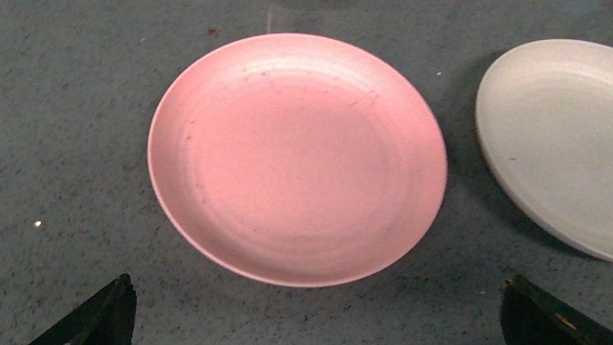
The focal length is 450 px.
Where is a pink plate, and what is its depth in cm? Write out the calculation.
Location: (298, 158)
Edges: (148, 160), (446, 160)
Span in pixels = 446 - 148 = 298 px
Real span ≈ 21.9 cm
Depth = focal length * real span / span in pixels = 450 * 21.9 / 298 = 33.1 cm
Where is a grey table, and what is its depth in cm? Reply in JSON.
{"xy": [20, 91], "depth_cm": 37.4}
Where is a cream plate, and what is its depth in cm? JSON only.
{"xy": [562, 143], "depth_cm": 37.3}
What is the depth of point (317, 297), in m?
0.30
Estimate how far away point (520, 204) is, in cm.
32.6
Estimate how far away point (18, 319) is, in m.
0.28
